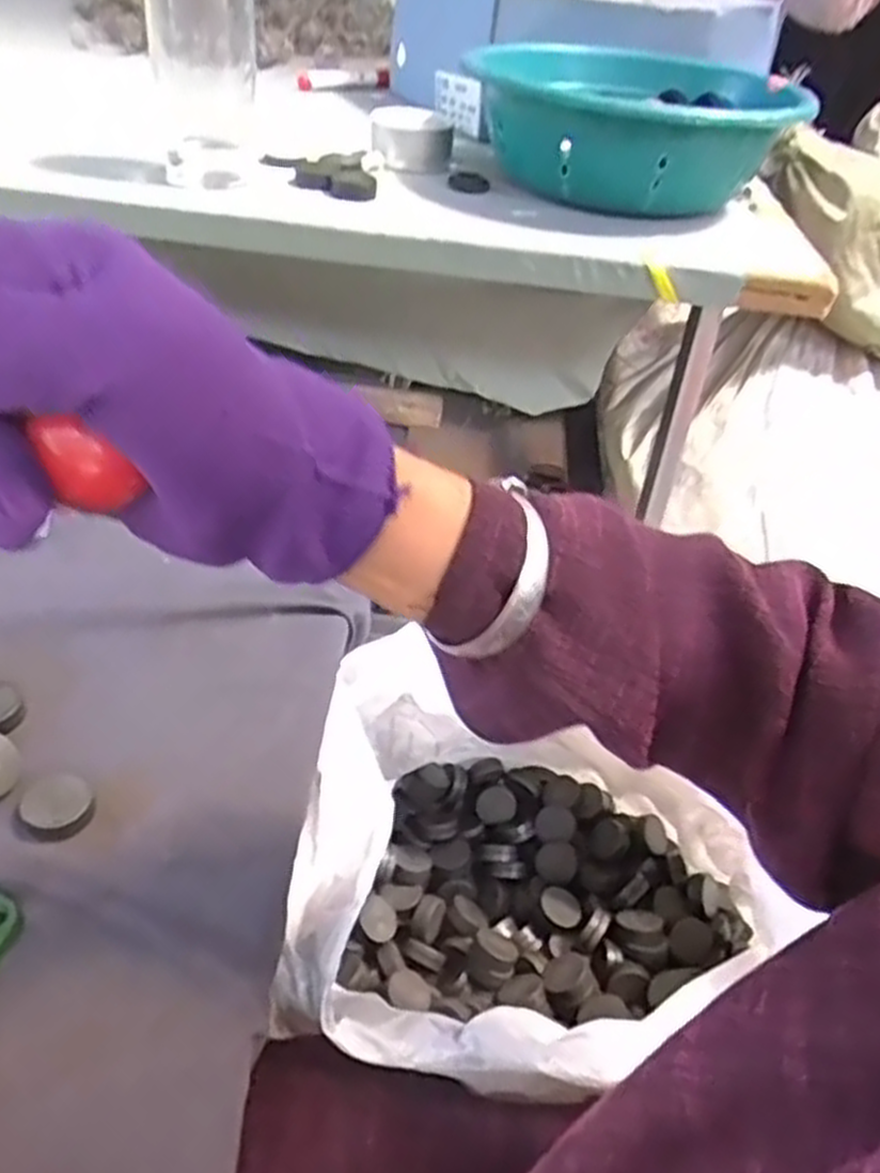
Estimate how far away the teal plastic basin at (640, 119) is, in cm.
68.5
